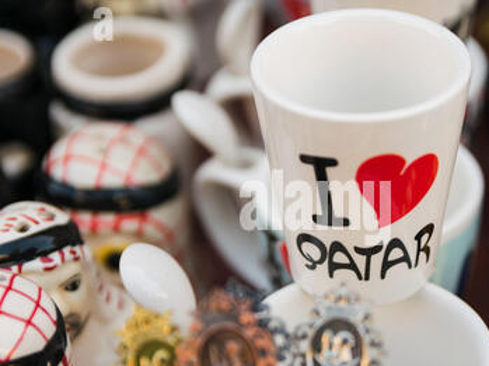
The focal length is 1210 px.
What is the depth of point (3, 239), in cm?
40.5
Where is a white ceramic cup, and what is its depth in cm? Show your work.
Position in the image: (363, 145)
Endpoints: (357, 10), (366, 296)
Apparent span = √((366 − 357)² + (296 − 10)²) = 286 px
Physical span ≈ 9.2 cm
Depth = focal length × physical span ÷ apparent span = 1210 × 9.2 ÷ 286 = 38.9 cm
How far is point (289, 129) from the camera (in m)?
0.371
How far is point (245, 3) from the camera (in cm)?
54.4
